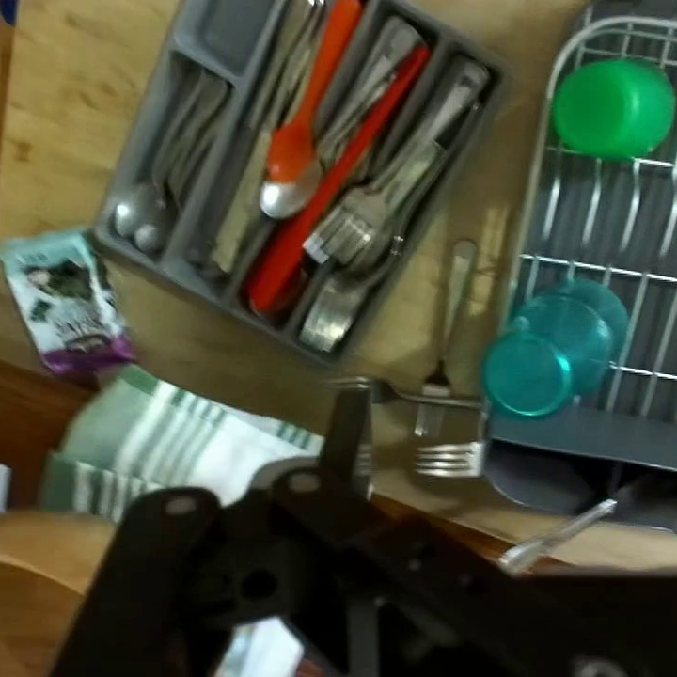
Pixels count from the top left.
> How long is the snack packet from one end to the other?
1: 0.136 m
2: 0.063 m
1: 0.136 m
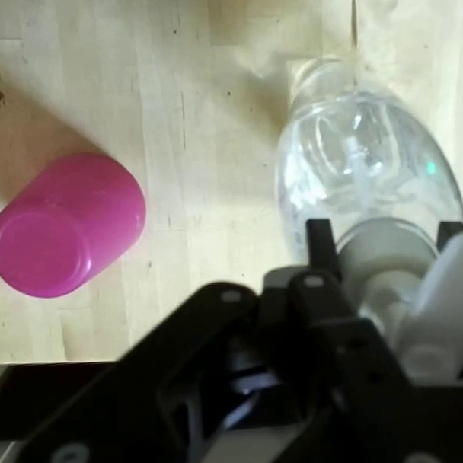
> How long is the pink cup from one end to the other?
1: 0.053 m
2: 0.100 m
2: 0.100 m
